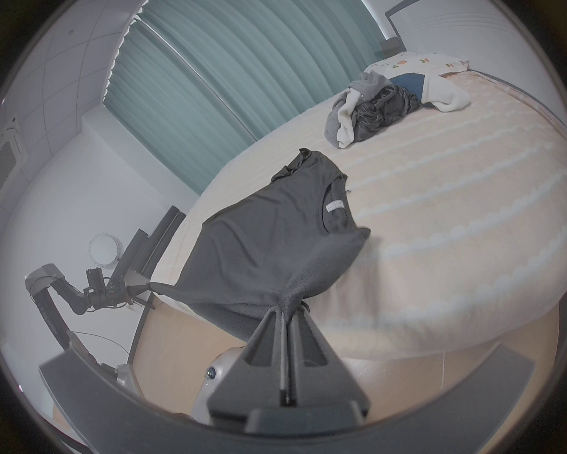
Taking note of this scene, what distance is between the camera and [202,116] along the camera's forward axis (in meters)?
1.495

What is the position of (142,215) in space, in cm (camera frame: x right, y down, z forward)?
(-216.7, -17.4, 185.0)

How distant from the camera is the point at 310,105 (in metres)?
1.293

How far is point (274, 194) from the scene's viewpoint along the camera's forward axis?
1.341 feet

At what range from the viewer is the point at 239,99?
1327mm

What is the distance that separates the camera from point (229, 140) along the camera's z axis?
1.728 metres

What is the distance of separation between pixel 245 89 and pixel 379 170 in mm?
1734

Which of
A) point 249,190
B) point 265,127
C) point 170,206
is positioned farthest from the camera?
point 170,206

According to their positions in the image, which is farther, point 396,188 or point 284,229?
point 284,229

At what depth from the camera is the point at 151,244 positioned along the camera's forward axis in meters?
1.819

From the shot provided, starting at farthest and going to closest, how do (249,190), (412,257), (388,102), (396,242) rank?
1. (249,190)
2. (388,102)
3. (396,242)
4. (412,257)

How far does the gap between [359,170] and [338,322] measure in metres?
0.281

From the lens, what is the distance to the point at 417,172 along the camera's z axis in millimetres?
202

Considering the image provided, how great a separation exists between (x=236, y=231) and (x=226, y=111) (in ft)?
5.773

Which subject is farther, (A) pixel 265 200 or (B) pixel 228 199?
(B) pixel 228 199

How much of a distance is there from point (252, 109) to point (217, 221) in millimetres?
1517

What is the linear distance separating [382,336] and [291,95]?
1803 millimetres

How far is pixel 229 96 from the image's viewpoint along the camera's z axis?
1.301 metres

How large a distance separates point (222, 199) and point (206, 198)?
42.4cm

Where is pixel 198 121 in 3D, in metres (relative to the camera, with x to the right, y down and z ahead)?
(-1.061, -1.327, 1.547)

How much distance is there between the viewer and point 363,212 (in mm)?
228

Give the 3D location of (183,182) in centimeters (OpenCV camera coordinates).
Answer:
(-180.5, -80.6, 241.0)

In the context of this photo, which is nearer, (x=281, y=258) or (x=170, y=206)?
(x=281, y=258)
